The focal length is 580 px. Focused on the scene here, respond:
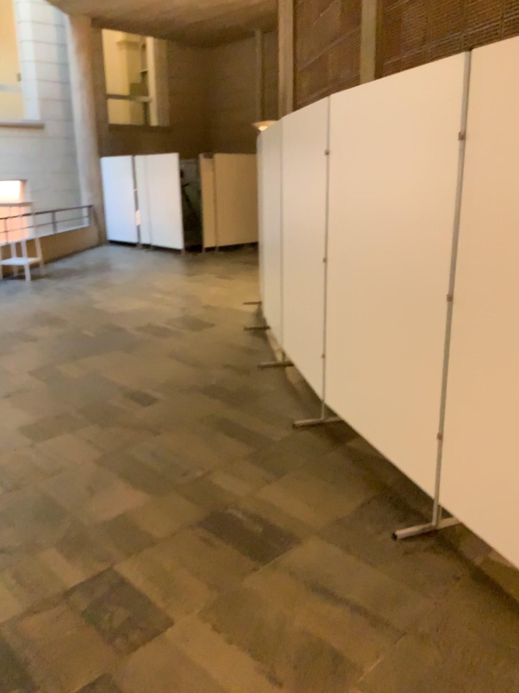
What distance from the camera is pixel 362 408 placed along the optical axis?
10.4 ft

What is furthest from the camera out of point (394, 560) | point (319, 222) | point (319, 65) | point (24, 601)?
point (319, 65)

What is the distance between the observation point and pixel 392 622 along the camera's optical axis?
2.04 metres

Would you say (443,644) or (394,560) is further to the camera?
(394,560)

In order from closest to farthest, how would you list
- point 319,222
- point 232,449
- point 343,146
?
point 343,146
point 232,449
point 319,222

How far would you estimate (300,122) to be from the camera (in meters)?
3.79

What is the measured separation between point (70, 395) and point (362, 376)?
2.21 m

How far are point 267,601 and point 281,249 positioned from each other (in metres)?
2.63

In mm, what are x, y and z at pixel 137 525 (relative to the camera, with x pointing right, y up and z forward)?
(-549, -848, 2637)

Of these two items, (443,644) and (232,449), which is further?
(232,449)

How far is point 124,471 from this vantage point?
3.12 meters

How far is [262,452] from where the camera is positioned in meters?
3.31

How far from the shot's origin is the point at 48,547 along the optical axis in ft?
8.18

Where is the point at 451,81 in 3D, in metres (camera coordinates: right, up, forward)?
(0.72, 0.95, 2.14)

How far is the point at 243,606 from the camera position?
83.7 inches

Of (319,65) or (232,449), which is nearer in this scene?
(232,449)

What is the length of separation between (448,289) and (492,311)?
21 cm

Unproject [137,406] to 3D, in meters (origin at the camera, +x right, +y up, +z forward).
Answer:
(-0.83, -0.46, 3.99)

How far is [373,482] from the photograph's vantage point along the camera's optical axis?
2.97m

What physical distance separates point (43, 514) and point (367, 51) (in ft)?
9.84

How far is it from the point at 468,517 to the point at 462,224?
114 centimetres

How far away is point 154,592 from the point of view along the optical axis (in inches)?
86.8

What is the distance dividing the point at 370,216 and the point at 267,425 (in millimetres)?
1499
